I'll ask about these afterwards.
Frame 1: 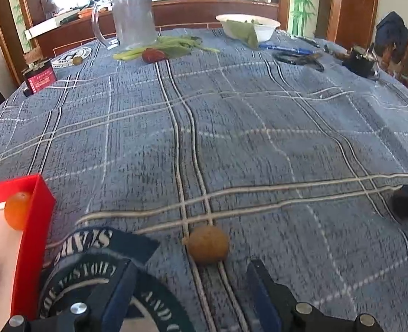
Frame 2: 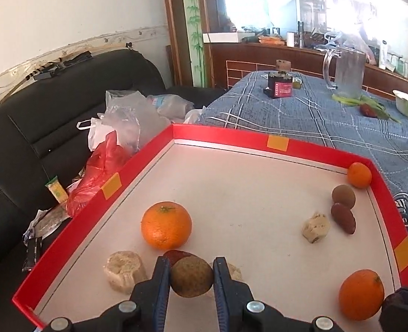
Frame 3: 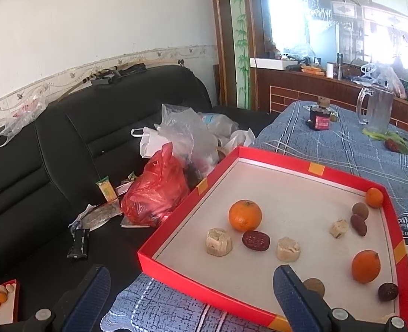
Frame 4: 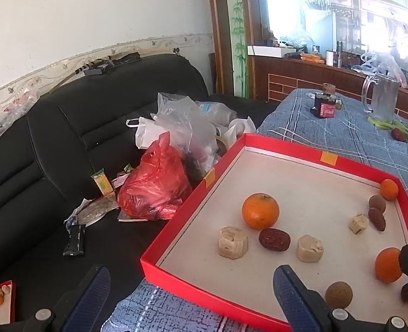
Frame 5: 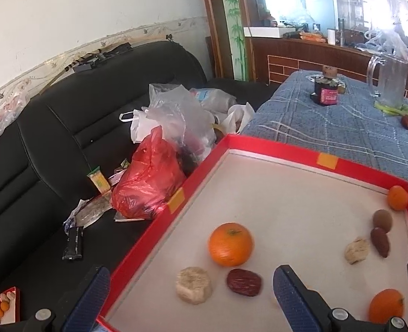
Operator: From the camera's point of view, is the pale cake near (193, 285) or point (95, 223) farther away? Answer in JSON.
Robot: {"result": "point (95, 223)"}
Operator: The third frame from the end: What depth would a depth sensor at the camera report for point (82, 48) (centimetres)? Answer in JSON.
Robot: {"result_cm": 96.2}
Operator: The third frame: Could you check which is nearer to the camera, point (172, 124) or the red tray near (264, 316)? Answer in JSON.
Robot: {"result": "red tray near (264, 316)"}
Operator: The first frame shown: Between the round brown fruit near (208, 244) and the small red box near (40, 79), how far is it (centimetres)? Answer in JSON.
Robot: {"result_cm": 39.8}
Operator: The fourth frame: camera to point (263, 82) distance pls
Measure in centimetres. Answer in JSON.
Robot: {"result_cm": 130.7}
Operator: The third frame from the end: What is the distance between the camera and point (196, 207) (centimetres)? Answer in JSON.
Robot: {"result_cm": 26.2}
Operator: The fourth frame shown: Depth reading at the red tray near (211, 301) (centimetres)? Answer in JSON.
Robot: {"result_cm": 12.7}
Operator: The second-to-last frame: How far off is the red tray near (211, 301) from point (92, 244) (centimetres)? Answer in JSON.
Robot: {"result_cm": 62.6}
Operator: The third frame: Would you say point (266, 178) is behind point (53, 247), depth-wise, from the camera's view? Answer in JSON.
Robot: {"result": false}
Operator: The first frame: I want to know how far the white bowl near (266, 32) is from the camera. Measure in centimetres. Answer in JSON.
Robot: {"result_cm": 43.2}
